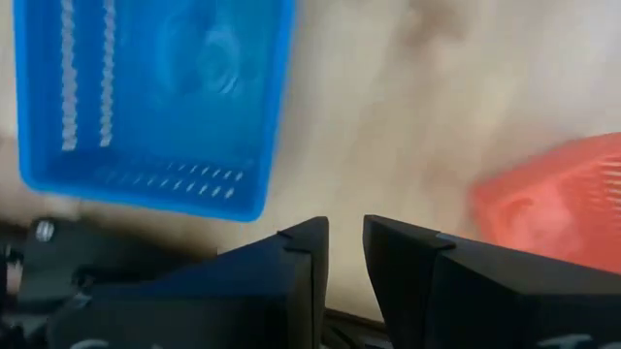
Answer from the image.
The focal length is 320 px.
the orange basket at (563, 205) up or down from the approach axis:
down
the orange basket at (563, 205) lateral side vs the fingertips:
right
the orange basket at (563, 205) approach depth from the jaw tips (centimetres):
12.3
